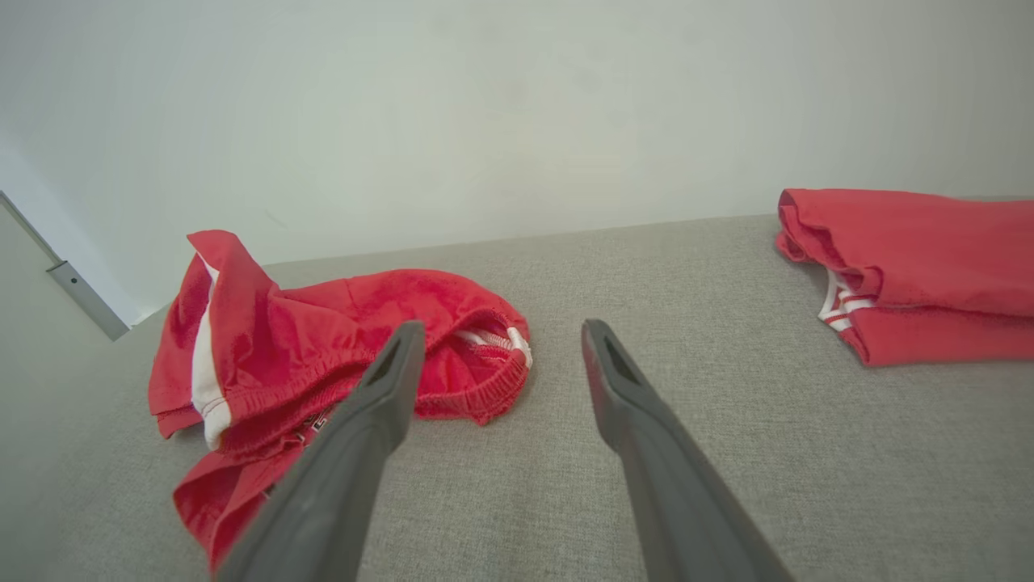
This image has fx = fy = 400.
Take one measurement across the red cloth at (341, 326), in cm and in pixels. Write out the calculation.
Physical span ≈ 21.2 cm
Opposite edges: (158, 425), (444, 272)
Apparent span = √((444 − 158)² + (425 − 272)²) = 324 px
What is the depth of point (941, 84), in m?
0.377
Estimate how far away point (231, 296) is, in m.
0.230
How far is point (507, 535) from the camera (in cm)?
16.9
